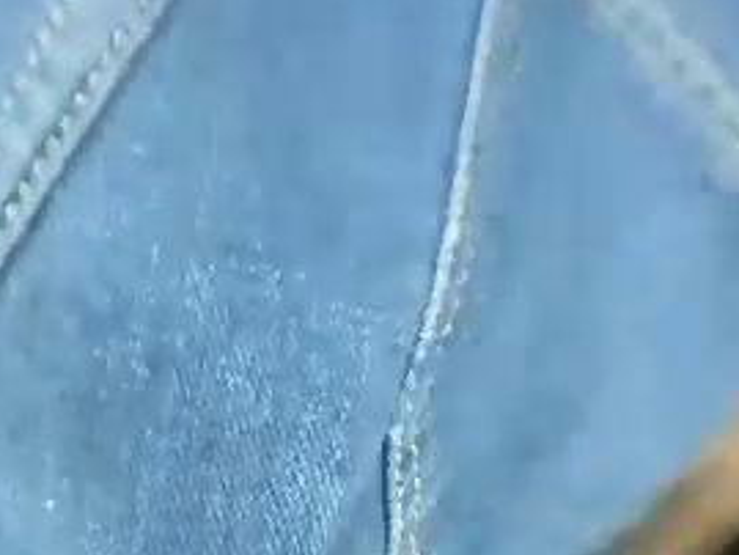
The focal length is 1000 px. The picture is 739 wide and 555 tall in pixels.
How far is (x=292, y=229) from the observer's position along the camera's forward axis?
193 mm

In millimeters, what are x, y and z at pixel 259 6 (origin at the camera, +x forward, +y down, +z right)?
(185, -52, -20)

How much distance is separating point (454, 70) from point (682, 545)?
18.9 centimetres

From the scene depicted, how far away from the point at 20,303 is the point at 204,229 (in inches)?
1.49

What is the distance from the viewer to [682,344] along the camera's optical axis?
0.224 m

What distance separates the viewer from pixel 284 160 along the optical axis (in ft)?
0.628

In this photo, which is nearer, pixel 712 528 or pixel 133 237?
pixel 133 237

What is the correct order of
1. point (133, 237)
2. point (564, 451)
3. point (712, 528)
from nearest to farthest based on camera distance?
point (133, 237) → point (564, 451) → point (712, 528)

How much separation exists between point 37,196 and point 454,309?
0.087 meters

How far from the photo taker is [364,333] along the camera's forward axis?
201 mm

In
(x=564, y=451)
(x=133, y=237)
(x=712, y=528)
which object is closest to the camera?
(x=133, y=237)

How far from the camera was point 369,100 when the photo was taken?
0.194 meters

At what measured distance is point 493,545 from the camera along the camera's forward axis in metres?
0.229

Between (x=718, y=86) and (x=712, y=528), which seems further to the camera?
(x=712, y=528)

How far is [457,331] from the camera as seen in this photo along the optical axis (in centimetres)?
21.1

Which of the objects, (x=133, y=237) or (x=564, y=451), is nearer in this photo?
(x=133, y=237)

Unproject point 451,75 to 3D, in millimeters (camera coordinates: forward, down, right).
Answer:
(197, -40, 17)

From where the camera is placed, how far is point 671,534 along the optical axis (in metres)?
0.305

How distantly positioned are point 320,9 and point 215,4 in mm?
20

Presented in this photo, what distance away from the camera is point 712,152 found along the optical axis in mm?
208

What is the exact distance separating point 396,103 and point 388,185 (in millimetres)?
16

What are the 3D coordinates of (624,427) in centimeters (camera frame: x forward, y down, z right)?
(22.9, 3.4, 6.0)
